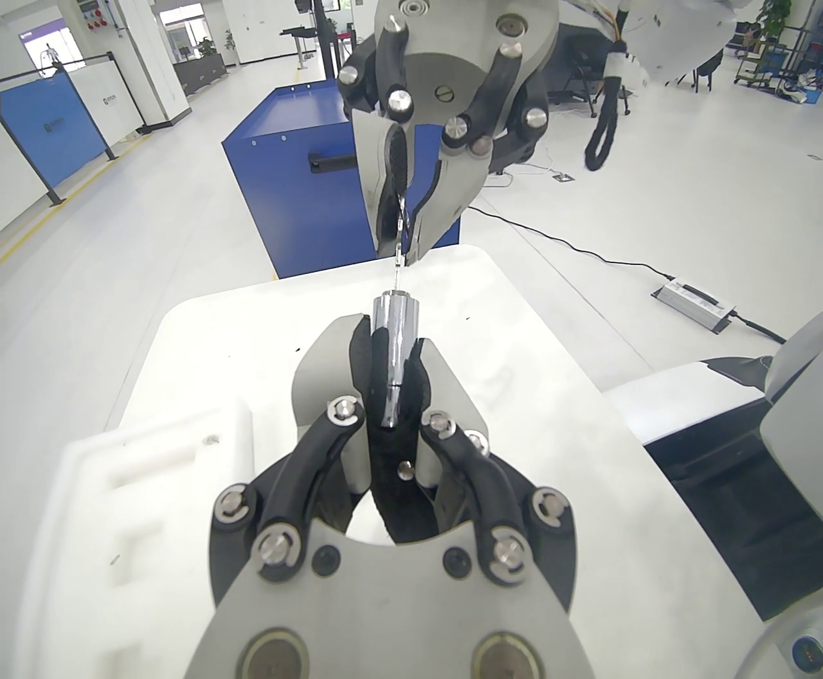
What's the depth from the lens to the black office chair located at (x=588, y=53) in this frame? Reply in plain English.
In this image, the depth of the black office chair located at (x=588, y=53) is roughly 303.6 cm.
